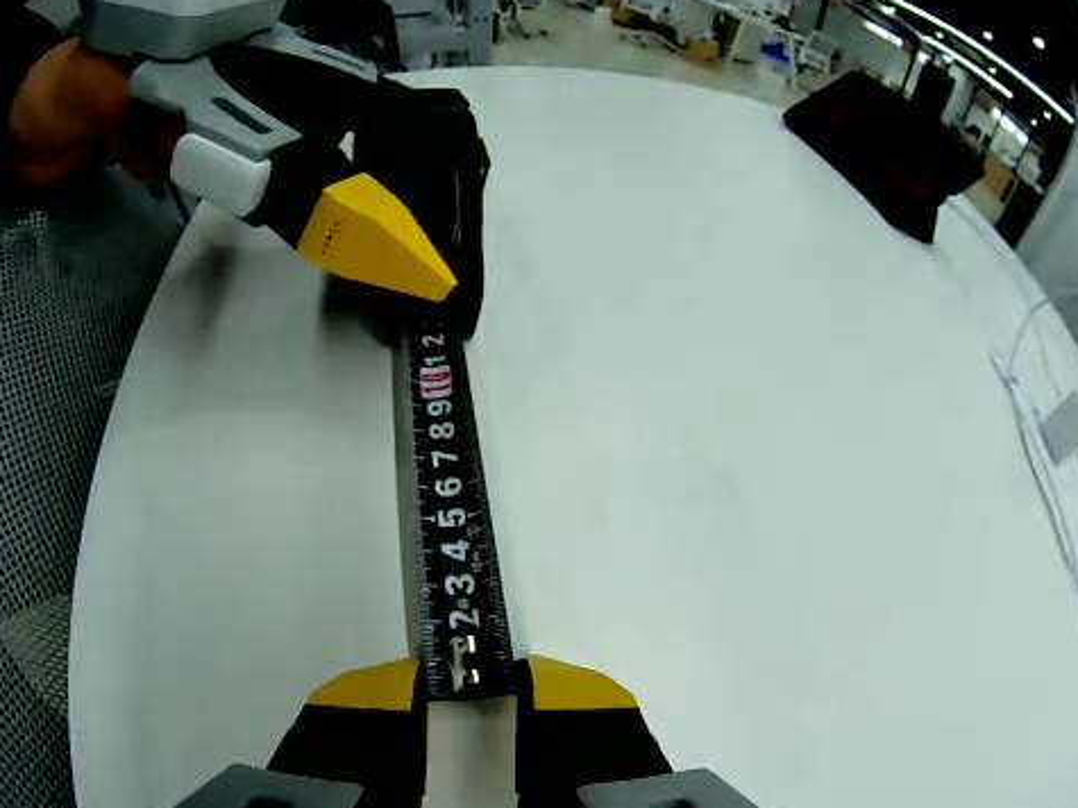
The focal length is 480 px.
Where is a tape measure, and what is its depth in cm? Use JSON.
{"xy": [464, 647], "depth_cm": 10.7}
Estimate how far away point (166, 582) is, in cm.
13.3
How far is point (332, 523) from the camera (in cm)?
14.8
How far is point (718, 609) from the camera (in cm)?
13.4
